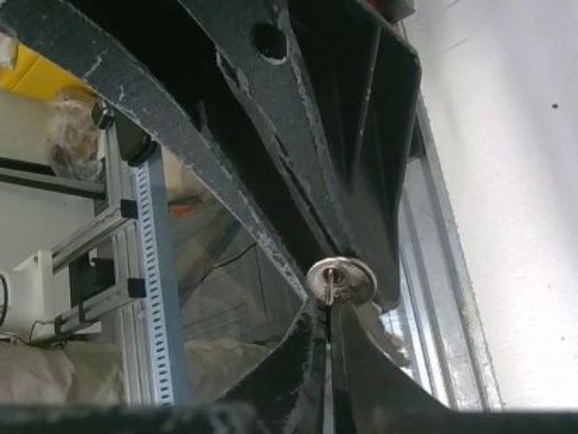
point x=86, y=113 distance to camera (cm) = 258.3
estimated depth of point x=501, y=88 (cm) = 45.7
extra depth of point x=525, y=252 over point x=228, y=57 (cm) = 29.7
